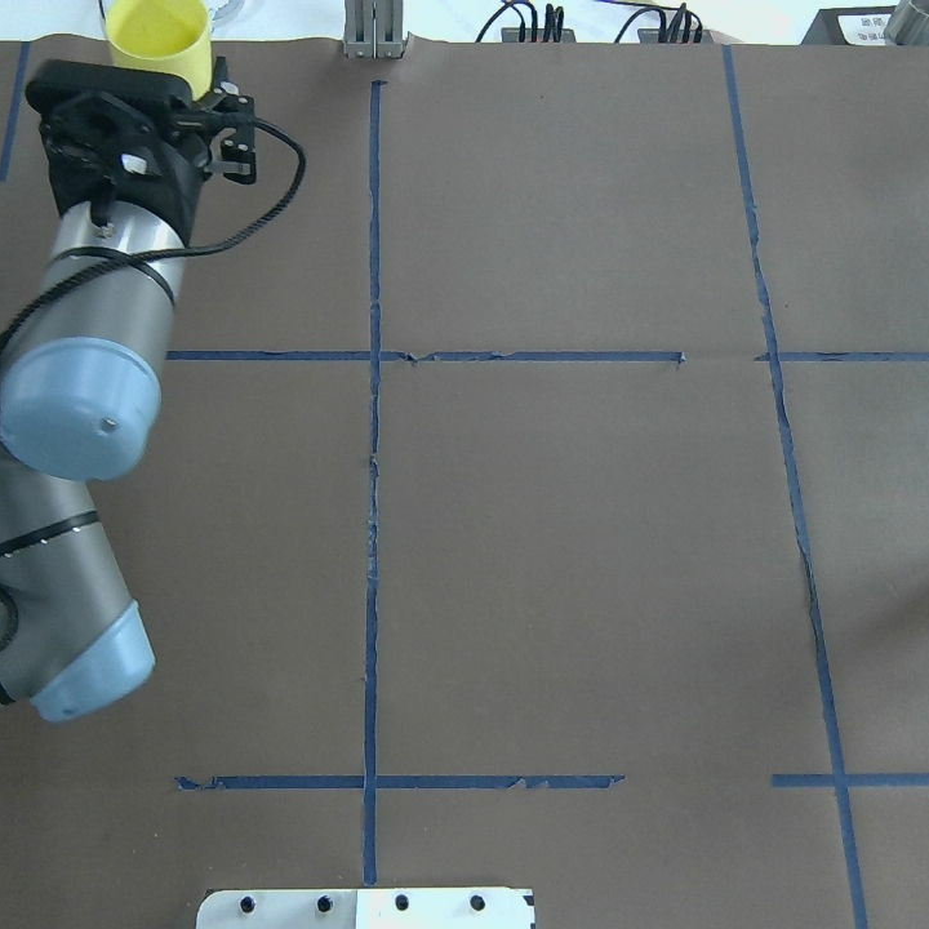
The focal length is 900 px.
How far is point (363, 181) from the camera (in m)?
0.973
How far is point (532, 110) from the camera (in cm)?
101.0
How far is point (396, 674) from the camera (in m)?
0.788
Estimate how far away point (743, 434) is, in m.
0.868
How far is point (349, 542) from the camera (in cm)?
82.8
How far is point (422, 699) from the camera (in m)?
0.781
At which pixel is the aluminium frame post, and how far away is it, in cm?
(373, 29), 99.3 cm
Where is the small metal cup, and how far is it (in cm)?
(912, 22), 107.4 cm
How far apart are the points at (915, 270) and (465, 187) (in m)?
0.476
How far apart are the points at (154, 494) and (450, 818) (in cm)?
39.3
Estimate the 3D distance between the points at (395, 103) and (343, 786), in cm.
72.2
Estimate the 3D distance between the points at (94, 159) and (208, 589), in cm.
42.1
